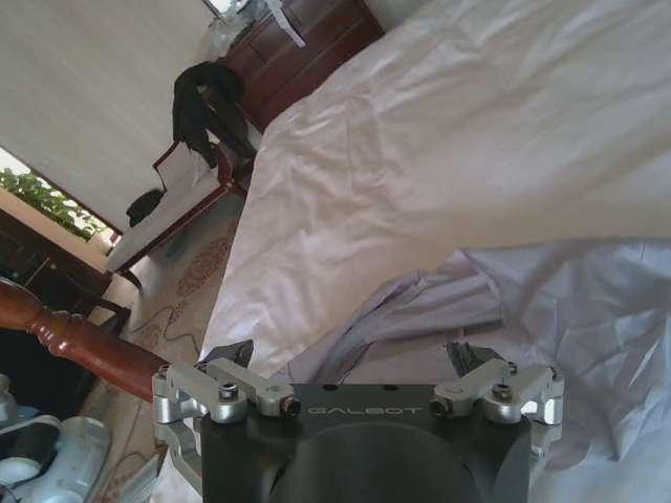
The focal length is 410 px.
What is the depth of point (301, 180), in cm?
109.6
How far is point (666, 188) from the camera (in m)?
0.41
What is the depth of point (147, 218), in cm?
376.9
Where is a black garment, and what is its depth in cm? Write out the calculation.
Location: (196, 114)
Edge pixels: (173, 120), (237, 110)
Size in pixels = sqrt((237 - 173)**2 + (120 - 110)**2) = 65 px
Actual size ~ 46.1 cm
Depth = focal length * actual size / size in pixels = 410 * 46.1 / 65 = 290.8 cm
